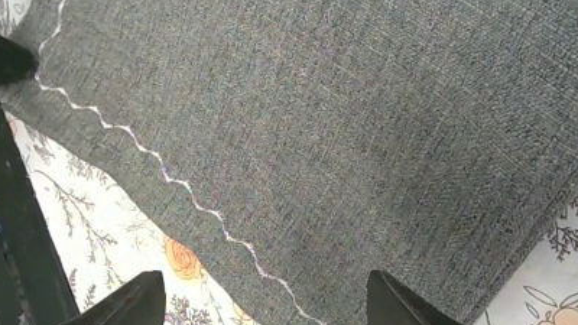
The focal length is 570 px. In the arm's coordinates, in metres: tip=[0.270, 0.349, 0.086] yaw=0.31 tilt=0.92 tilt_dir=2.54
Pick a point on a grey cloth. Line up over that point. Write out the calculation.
Grey cloth: pixel (382, 57)
Where the gripper would land: (377, 240)
Gap right in the picture ≈ -0.001 m
Gap up in the picture ≈ 0.061 m
Picture right, in the arm's axes = (cos(yaw), sin(yaw)) = (cos(0.31), sin(0.31)) = (0.952, 0.305)
Picture up, in the arm's axes = (-sin(yaw), cos(yaw)) = (-0.305, 0.952)
Move = gap right × picture right + gap up × picture up = -0.001 × (0.952, 0.305) + 0.061 × (-0.305, 0.952) = (-0.020, 0.058) m
New position = tip + move = (0.270, 0.349) + (-0.020, 0.058) = (0.250, 0.407) m
Length of the move = √((-0.020)² + 0.058²) = 0.061 m
Lined up already (within 0.02 m)? 0.061 ≥ 0.02, so no
